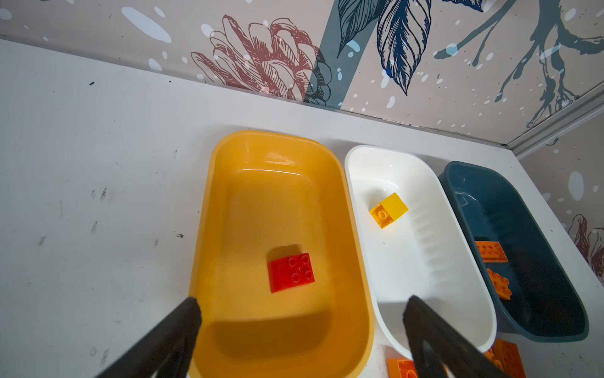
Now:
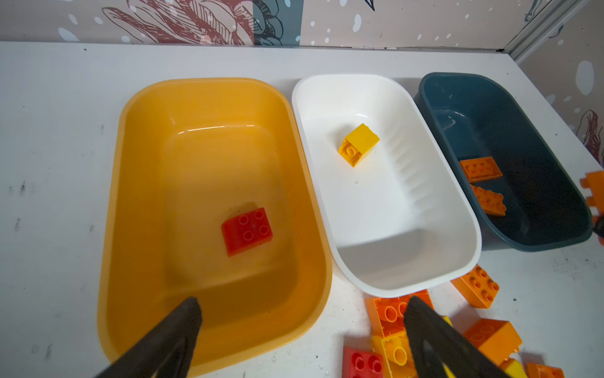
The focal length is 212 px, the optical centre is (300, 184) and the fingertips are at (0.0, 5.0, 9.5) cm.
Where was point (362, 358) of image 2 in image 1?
out of view
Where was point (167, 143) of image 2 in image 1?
[230, 176]
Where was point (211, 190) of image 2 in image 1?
[262, 226]
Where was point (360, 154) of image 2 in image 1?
[391, 219]
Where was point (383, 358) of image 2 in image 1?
out of view
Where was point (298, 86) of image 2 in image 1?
[349, 153]
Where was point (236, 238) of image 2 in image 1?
[282, 277]
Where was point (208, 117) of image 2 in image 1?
[269, 162]
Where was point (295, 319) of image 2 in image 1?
[335, 369]
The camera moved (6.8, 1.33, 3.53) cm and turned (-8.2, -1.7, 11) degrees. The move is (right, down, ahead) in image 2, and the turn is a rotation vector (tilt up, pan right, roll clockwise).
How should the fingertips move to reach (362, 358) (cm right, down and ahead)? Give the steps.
Match in image 1: out of view, so can't triangulate
Depth ≈ 18.6 cm
Right of the camera ≈ 5.4 cm
Down from the camera ≈ 14.3 cm
Offset = (right, down, depth) - fingertips = (5.4, 14.3, 18.6) - (0.0, 5.0, 9.5) = (5.4, 9.3, 9.1) cm
Between the fingers? no
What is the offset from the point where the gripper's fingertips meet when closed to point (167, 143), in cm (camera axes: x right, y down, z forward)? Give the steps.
Match in image 1: (230, 176)
Lens distortion: small
Corrected for the turn = (230, 176) rotated by (8.2, 1.7, -11) degrees = (233, 159)
Parallax in x = 233 - 167 = 66 px
Pixels from centre = 233 - 300 = -67 px
Depth = (focal length × move right - pixels from centre × move ahead) / parallax = (212 × 6.8 - (-67) × 3.53) / 66 = (1441.6 - (-236.51)) / 66 = 1678.11 / 66 = 25.4 cm
Right of the camera ≈ -16.0 cm
Down from the camera ≈ -4.7 cm
Offset = (right, down, depth) - fingertips = (-16.0, -4.7, 25.4) - (0.0, 5.0, 9.5) = (-16.0, -9.7, 15.9) cm
Between the fingers? no
